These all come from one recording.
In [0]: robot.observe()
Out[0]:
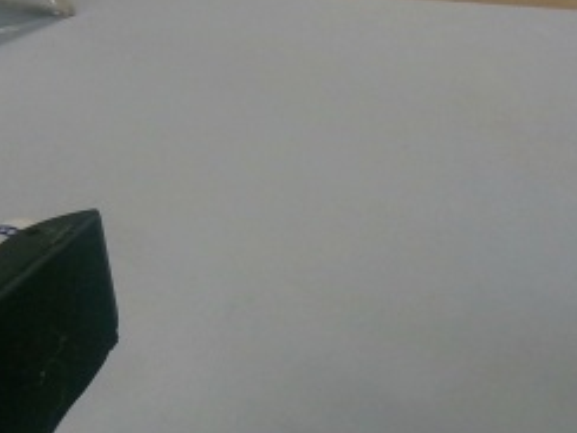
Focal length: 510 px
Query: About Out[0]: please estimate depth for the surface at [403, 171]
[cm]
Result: approximately 23.4 cm
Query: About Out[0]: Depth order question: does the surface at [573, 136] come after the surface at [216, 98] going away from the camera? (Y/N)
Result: N
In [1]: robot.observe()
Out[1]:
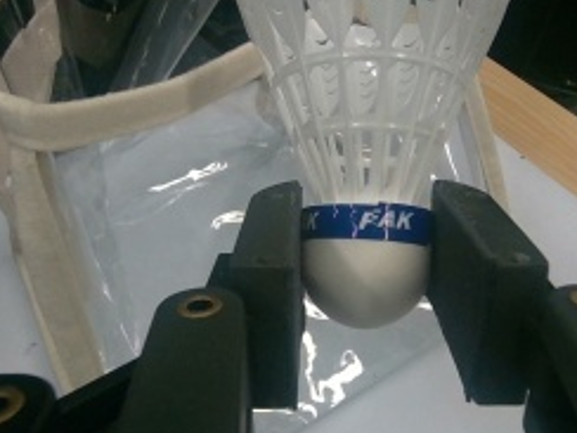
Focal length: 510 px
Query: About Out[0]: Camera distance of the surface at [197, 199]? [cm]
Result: approximately 23.8 cm
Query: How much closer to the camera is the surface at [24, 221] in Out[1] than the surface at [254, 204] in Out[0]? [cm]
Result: 10.3 cm
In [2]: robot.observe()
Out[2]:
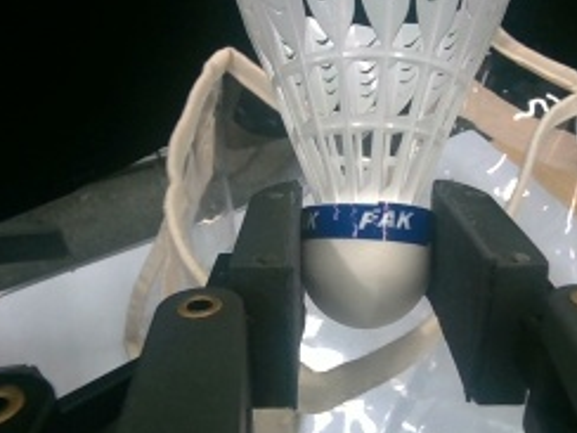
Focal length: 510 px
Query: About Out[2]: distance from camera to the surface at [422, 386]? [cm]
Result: approximately 31.3 cm
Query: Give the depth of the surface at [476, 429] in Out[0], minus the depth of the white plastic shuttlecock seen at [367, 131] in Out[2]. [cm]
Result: 3.8 cm
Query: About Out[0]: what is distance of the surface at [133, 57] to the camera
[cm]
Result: approximately 38.8 cm
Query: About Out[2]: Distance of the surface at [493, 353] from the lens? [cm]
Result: approximately 8.0 cm
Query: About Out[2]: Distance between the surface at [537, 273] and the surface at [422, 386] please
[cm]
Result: approximately 26.2 cm
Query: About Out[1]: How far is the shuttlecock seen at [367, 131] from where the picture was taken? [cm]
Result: approximately 9.8 cm
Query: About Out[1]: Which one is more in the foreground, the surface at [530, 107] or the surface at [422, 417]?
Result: the surface at [422, 417]
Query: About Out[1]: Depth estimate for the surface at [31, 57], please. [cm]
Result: approximately 24.2 cm
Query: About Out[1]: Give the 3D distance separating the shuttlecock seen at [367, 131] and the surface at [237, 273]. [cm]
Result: approximately 3.9 cm
